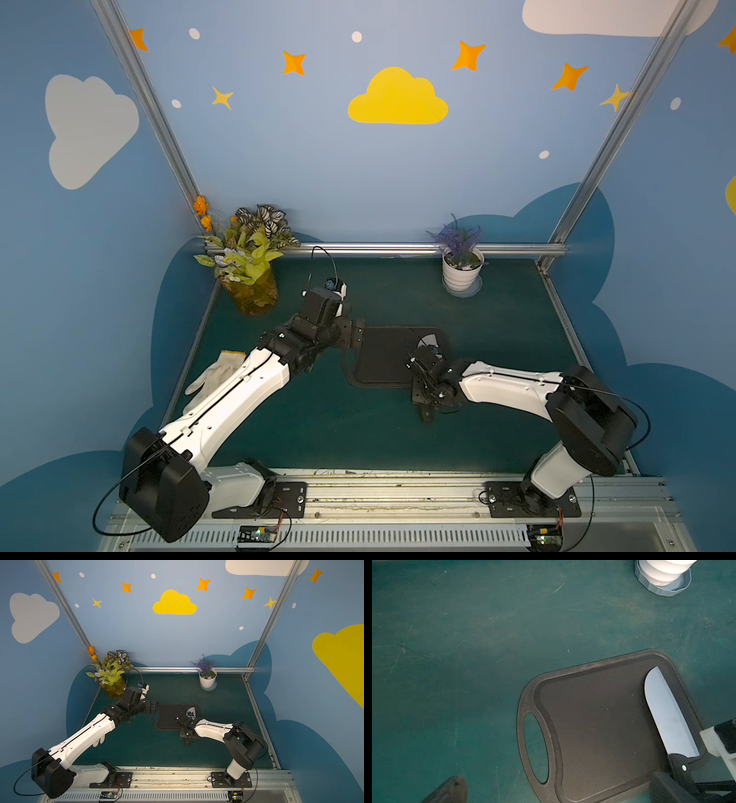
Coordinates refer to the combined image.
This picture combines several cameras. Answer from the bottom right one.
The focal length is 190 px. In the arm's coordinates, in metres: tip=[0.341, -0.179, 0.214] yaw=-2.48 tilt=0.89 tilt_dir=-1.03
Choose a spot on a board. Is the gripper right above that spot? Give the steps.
Board: at (584, 735)
Spot straight below the gripper: (538, 760)
Gap right in the picture: about 0.068 m
Gap up in the picture: about 0.032 m
Picture right, in the arm's axes = (cos(yaw), sin(yaw)) = (cos(-2.48), sin(-2.48)) = (-0.789, -0.614)
Picture up, in the arm's axes = (-sin(yaw), cos(yaw)) = (0.614, -0.789)
Move = gap right * picture right + gap up * picture up = 0.068 * (-0.789, -0.614) + 0.032 * (0.614, -0.789) = (-0.034, -0.067) m
New position = tip + move = (0.341, -0.179) + (-0.034, -0.067) = (0.307, -0.246) m
Length of the move = sqrt((-0.034)^2 + (-0.067)^2) = 0.075 m
Lined up (within 0.02 m)? 0.075 >= 0.02, so no
